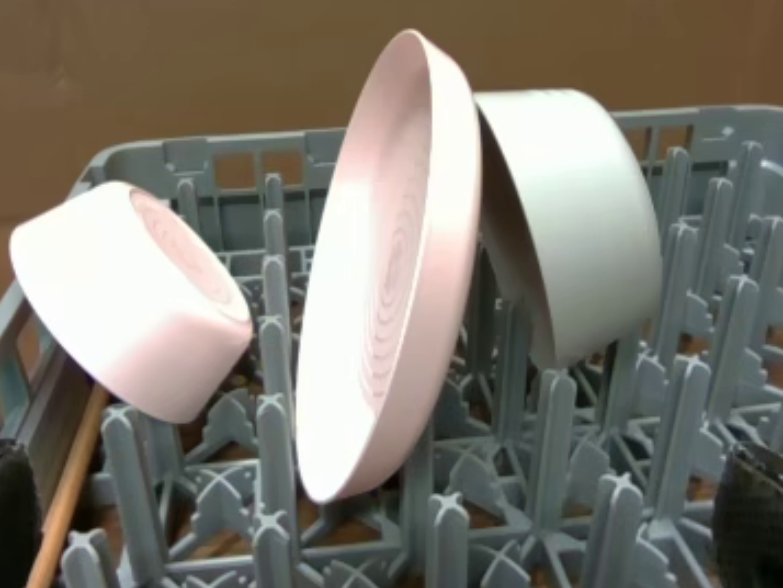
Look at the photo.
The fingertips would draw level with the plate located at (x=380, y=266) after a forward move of 22.0cm.
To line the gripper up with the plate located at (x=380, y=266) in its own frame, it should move 0.2cm right and 8.6cm down.
